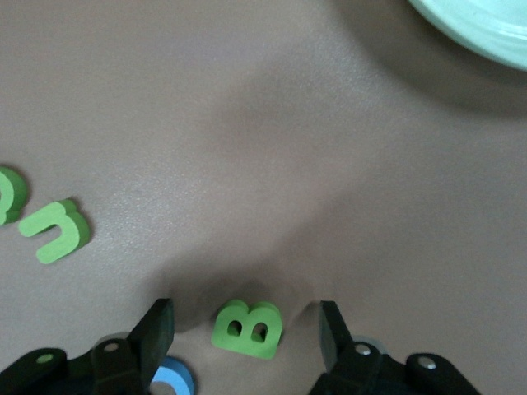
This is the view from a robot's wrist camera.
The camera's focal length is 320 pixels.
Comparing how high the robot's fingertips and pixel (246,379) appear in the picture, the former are higher.
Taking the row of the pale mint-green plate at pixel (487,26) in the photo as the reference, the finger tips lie below it.
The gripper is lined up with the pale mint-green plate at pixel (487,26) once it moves 99 mm to the right and 135 mm up.
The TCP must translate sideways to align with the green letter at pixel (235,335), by 4 mm to the left.
